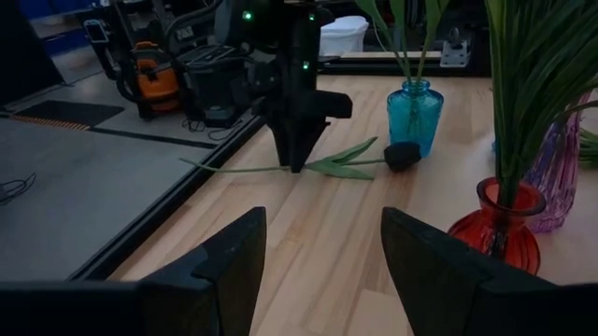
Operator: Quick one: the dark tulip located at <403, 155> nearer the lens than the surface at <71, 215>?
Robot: yes
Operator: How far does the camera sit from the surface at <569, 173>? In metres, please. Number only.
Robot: 0.26
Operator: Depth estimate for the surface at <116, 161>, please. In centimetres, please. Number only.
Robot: 217
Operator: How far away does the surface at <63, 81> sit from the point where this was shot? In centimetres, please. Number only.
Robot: 369
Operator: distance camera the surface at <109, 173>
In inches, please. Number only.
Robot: 81
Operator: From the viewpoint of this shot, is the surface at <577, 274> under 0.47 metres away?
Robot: yes
